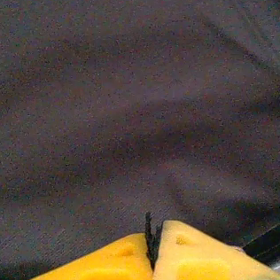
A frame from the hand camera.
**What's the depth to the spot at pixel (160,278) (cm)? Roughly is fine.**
7

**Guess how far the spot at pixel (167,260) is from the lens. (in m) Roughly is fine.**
0.07

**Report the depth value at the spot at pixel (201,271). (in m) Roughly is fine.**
0.07

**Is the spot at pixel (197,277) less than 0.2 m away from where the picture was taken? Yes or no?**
Yes

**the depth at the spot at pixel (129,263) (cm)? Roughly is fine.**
7

